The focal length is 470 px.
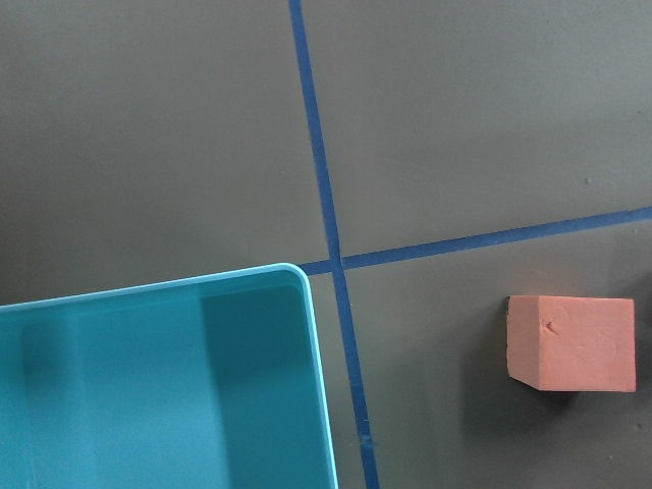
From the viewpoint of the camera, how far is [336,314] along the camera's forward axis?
369mm

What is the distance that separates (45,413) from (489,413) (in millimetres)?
339

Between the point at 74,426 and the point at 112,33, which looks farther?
the point at 112,33

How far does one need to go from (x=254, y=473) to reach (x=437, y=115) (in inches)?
12.27

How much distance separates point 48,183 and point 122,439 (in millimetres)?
209

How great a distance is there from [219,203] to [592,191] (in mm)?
296

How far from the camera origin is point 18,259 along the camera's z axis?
0.37m

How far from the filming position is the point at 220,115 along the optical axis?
0.38m

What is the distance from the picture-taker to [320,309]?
36.9 centimetres

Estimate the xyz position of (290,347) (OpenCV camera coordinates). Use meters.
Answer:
(-0.027, 0.077, 0.363)

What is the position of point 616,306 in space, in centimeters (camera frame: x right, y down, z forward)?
(18.9, 3.8, 30.9)

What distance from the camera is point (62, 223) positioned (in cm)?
37.5

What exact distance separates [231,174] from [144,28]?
14.3 cm

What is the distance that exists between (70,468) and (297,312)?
0.680ft

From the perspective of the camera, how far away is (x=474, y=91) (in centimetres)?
38.2

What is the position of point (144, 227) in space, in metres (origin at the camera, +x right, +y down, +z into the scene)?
(-0.144, -0.016, 0.374)

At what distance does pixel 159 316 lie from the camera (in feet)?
1.20

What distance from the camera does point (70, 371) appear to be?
1.188 ft

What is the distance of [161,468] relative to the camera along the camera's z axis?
0.36m

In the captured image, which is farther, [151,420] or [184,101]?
[184,101]

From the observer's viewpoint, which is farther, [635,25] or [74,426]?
[635,25]
